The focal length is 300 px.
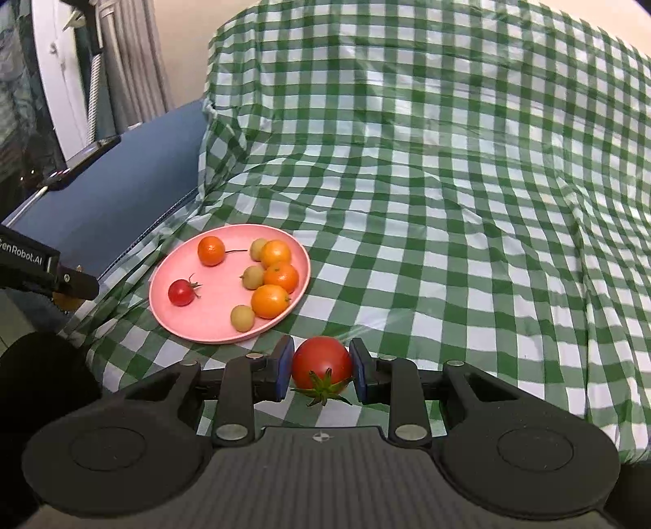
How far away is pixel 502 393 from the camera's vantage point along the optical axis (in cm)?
6.8

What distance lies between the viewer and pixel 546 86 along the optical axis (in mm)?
433

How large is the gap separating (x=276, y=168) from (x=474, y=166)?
1.311 feet

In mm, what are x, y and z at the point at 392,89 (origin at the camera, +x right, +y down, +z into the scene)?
(144, -380, 540)

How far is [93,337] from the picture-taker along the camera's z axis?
294 mm

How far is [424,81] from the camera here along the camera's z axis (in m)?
0.517

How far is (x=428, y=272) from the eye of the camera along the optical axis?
365 mm

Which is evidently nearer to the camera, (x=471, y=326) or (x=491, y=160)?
(x=471, y=326)

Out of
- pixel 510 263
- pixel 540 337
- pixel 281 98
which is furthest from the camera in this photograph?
pixel 281 98

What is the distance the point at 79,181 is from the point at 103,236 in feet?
0.306

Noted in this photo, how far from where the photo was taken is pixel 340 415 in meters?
0.241

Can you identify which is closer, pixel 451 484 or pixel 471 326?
pixel 451 484

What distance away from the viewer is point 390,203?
0.483 meters

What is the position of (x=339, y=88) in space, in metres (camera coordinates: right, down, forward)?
(0.035, -0.393, 0.566)

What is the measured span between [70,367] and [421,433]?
1.276 ft

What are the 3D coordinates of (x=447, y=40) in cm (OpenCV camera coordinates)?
(26.1, -48.3, 45.7)

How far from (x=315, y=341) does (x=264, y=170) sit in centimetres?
50.5

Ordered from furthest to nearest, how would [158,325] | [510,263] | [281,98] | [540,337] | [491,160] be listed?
[281,98] > [491,160] > [510,263] > [158,325] > [540,337]

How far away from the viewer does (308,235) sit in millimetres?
434

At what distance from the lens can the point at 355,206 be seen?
19.05 inches

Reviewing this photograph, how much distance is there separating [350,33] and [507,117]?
15.08 inches

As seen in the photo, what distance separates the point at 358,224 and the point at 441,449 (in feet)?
1.361

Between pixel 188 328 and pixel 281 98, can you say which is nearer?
pixel 188 328
